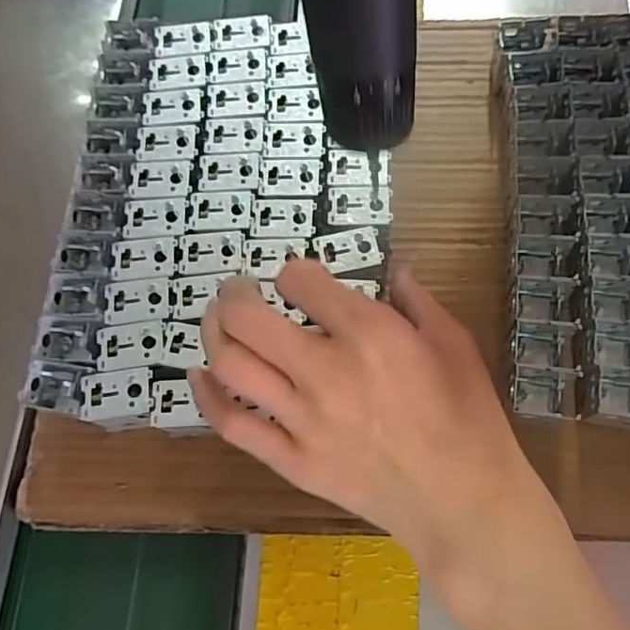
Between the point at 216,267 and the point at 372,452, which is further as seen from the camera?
the point at 216,267

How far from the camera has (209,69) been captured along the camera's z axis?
1.055 ft

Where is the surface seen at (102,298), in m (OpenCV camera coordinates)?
(-0.103, -0.007, 0.280)

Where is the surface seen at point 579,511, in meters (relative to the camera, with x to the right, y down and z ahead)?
(0.128, 0.095, 0.237)

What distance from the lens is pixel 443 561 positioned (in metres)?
0.186

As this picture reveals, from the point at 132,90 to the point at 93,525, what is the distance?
0.762 feet

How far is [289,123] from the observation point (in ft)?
0.990

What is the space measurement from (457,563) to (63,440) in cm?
20.8

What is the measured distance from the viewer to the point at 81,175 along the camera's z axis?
1.006 ft

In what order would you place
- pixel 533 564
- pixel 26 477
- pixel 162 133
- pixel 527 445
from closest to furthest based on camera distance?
pixel 533 564 → pixel 527 445 → pixel 26 477 → pixel 162 133

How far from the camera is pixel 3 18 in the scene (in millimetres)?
423

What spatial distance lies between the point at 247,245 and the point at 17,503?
0.171 metres

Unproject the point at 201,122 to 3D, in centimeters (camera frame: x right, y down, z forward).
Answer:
(-5.9, -10.3, 31.0)

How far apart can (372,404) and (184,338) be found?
0.115m

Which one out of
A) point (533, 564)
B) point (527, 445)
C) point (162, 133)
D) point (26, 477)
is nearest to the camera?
point (533, 564)

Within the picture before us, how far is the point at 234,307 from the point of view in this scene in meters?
0.208

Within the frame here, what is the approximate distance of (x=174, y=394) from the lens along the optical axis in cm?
25.7

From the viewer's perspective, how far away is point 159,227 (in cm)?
29.0

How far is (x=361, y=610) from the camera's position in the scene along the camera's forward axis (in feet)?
0.817

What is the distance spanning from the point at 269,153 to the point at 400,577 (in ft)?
0.753

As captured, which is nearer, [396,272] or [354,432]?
[354,432]

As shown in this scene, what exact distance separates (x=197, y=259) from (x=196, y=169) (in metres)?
0.053

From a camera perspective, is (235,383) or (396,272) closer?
(235,383)
